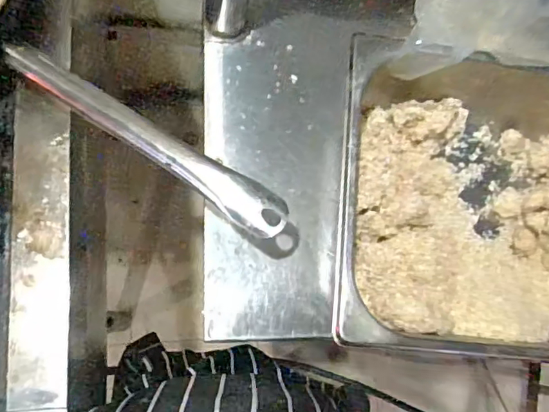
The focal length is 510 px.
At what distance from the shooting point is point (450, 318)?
0.469 metres

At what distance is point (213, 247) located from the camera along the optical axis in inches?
19.09

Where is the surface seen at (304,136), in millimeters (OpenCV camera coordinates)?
(30, -68, 522)

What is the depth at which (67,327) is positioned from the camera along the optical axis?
0.472 metres

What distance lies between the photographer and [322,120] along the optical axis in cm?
52.6

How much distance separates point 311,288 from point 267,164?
5.11 inches

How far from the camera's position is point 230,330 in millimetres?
465

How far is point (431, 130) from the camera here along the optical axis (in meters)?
0.491

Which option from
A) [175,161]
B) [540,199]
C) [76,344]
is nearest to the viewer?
[175,161]

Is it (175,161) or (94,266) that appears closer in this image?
(175,161)

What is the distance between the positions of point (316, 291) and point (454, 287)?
0.426 feet

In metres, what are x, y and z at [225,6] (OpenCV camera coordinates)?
(-0.046, -0.189, 0.513)

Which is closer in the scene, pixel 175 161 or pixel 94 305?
pixel 175 161

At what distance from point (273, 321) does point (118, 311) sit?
0.144 m

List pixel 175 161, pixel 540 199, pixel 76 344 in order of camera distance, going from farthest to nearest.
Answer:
pixel 540 199 > pixel 76 344 > pixel 175 161

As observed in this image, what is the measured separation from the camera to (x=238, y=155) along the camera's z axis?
1.688 feet

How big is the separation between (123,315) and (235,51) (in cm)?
28.4

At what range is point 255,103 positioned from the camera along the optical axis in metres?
0.532

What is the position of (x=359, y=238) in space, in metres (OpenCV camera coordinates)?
(0.079, 0.031, 0.476)

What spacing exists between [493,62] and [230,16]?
254 millimetres

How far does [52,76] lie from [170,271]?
193 millimetres

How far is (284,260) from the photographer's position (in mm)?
493

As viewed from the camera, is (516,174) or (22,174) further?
(516,174)
